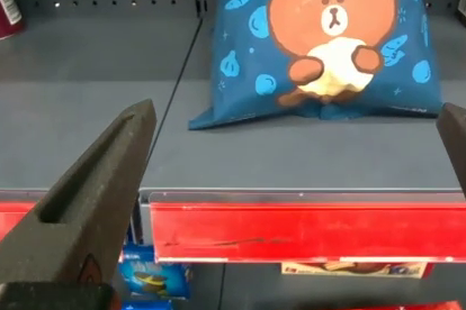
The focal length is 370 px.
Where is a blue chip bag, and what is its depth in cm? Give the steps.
Location: (323, 53)
Edge pixels: (215, 25), (427, 25)
Span in pixels = 427 - 215 = 212 px
Actual span ≈ 15.0 cm
Depth = focal length * actual span / span in pixels = 370 * 15.0 / 212 = 26.2 cm
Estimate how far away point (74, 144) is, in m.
0.275
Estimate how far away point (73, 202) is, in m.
0.084
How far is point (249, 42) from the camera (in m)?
0.248
